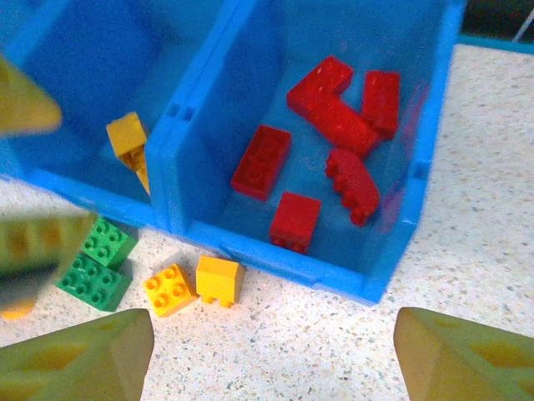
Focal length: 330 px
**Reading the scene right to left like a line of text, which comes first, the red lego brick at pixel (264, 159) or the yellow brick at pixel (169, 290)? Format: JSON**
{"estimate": "the red lego brick"}

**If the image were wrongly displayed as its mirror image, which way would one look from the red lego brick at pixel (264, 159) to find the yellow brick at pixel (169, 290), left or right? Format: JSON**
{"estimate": "right"}

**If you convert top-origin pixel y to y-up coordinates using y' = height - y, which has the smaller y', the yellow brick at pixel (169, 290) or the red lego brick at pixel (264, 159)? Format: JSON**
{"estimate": "the yellow brick"}

